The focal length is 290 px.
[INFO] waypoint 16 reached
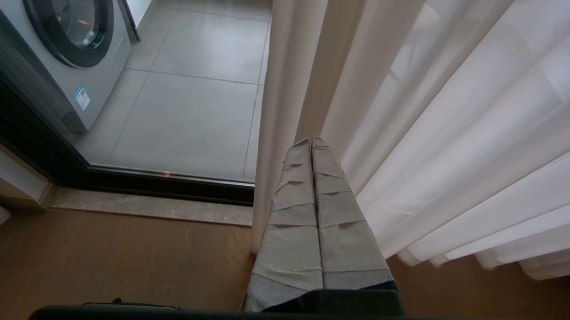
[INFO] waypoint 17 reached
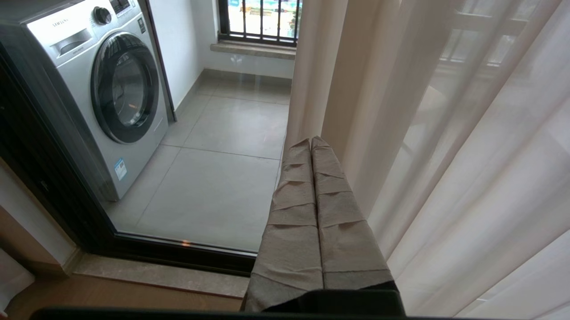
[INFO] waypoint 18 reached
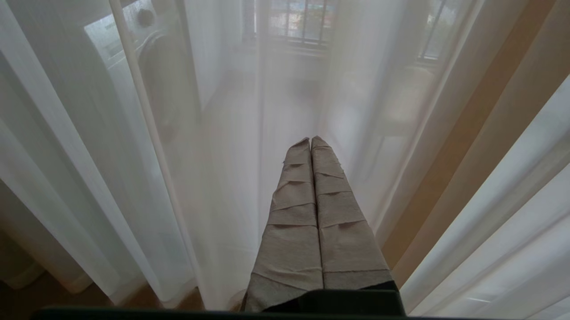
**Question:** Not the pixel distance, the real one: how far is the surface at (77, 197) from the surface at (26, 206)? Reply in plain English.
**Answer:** ~0.11 m

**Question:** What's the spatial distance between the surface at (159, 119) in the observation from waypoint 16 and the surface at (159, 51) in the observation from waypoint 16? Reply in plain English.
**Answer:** Just about 0.49 m.

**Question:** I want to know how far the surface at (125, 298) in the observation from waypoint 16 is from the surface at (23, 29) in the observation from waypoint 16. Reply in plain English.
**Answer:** Somewhere around 0.97 m.

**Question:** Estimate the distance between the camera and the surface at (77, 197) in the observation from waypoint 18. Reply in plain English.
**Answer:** It's roughly 0.76 m from the lens.

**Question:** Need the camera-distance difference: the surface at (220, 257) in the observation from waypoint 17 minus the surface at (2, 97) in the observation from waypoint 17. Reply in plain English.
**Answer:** I'd say 0.39 m.

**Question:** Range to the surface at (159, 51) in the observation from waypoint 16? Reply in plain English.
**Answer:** Depth: 1.66 m.

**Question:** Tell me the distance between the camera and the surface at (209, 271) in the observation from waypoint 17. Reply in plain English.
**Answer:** 1.22 m.

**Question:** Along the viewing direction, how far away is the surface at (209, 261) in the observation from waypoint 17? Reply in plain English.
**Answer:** Around 1.20 m.

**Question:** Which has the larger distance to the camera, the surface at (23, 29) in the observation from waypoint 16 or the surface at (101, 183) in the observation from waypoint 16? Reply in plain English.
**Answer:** The surface at (101, 183) in the observation from waypoint 16 sits farther back.

